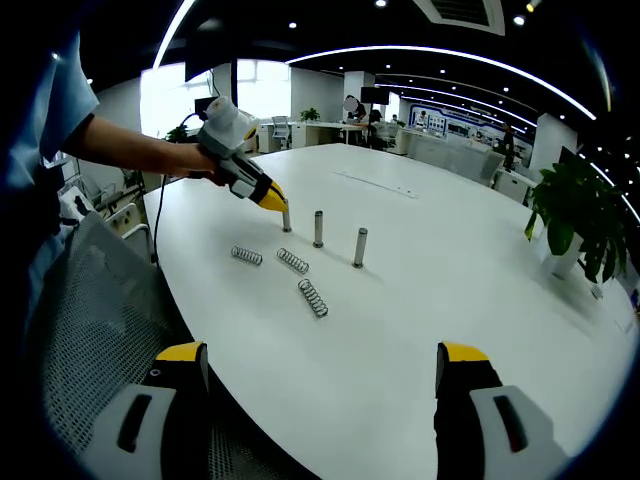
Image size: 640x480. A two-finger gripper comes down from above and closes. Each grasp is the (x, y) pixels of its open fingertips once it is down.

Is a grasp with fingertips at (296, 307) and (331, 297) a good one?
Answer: Yes

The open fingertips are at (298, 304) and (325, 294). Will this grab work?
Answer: Yes

